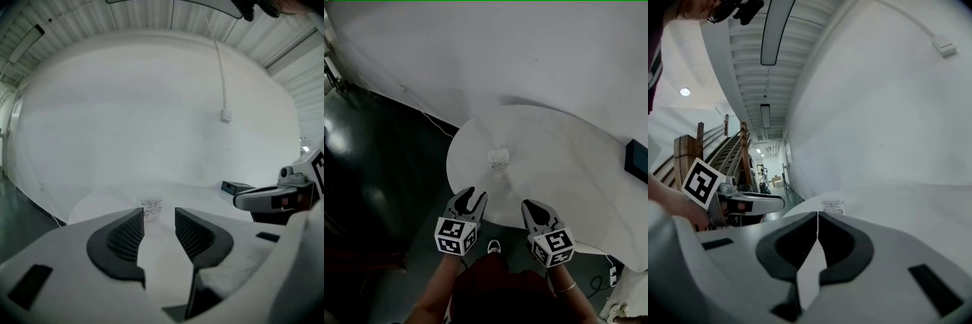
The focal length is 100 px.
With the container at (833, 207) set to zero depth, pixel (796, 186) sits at 2573 mm.
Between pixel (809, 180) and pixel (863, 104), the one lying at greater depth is pixel (809, 180).
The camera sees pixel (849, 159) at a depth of 735 mm.
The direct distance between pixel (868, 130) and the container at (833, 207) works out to 526 mm.
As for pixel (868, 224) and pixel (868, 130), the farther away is pixel (868, 130).
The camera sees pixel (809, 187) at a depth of 1769 mm.
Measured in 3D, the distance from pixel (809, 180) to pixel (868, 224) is 1688 mm.
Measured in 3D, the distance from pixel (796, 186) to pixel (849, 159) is 2340 mm.
